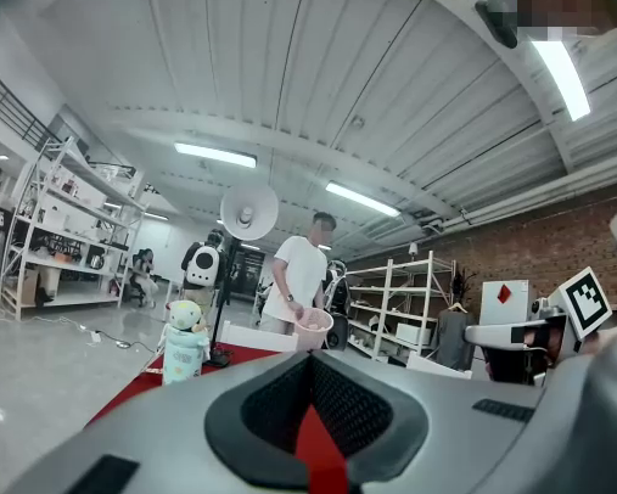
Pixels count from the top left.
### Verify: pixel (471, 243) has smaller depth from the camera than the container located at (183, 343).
No.

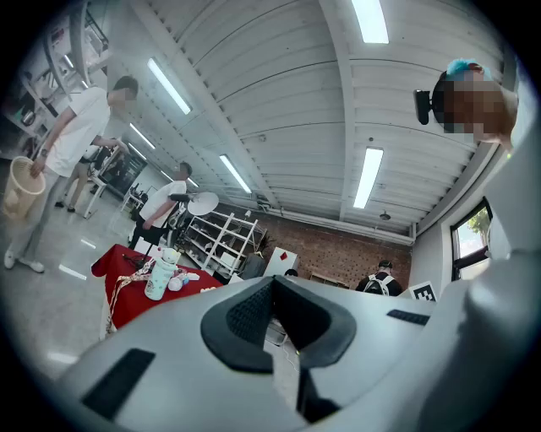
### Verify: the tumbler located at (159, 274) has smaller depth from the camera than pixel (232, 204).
Yes.

